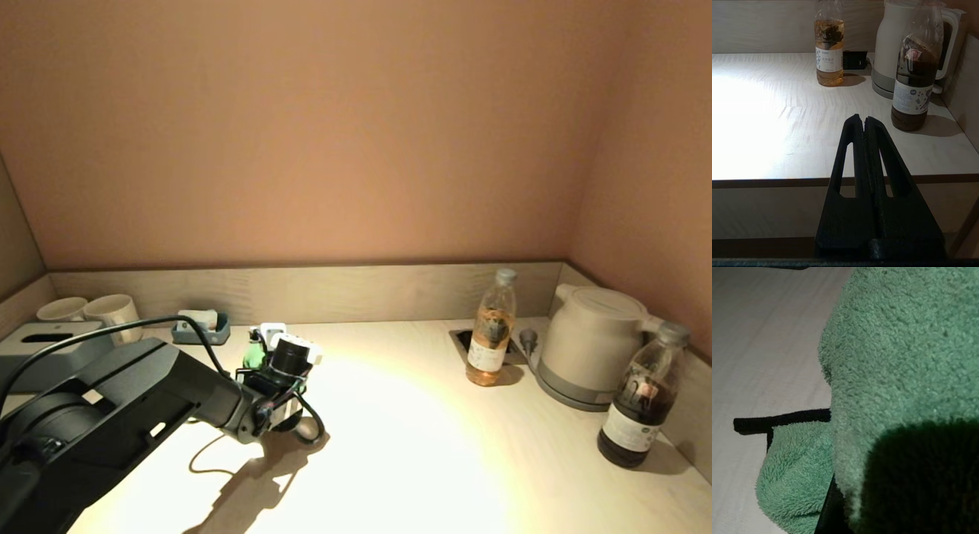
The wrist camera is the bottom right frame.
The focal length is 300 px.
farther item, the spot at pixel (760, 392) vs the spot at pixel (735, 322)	The spot at pixel (735, 322)
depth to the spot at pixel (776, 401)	188 millimetres
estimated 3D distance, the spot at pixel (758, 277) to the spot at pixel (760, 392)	124 millimetres
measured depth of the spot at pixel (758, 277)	265 millimetres
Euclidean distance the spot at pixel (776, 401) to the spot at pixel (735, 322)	93 millimetres
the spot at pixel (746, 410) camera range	192 millimetres
